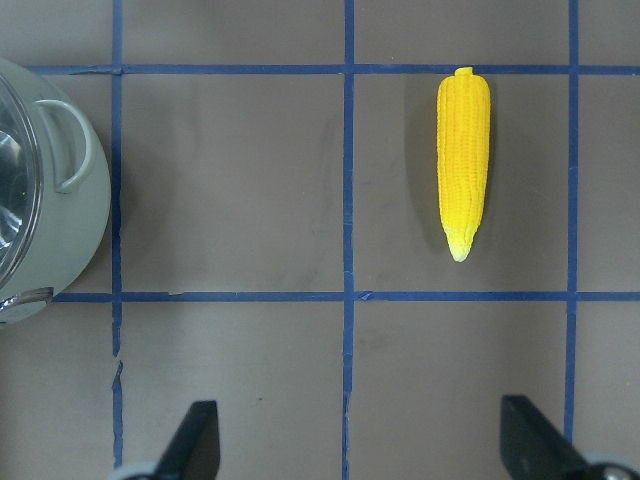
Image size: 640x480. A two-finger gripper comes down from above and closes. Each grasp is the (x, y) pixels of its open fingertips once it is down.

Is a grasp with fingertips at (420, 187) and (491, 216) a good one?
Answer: Yes

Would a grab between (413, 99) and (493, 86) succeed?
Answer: No

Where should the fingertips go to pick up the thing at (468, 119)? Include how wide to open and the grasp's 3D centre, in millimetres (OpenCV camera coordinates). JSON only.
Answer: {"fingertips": [[425, 166], [492, 167]], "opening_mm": 69, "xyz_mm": [140, -76, 473]}

